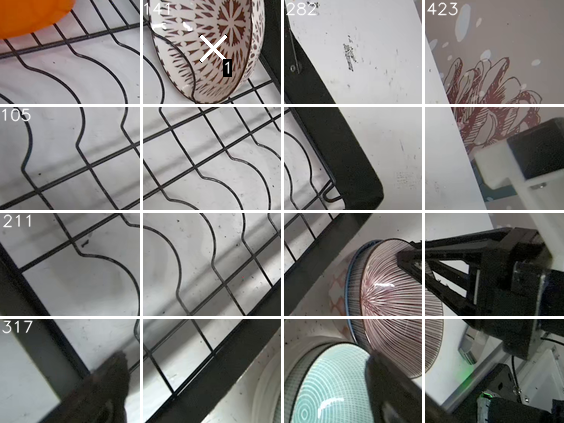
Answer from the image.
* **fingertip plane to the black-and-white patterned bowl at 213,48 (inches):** 8.4
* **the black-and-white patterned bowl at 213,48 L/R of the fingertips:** left
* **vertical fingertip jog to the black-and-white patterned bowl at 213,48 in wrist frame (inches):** up: 4.4
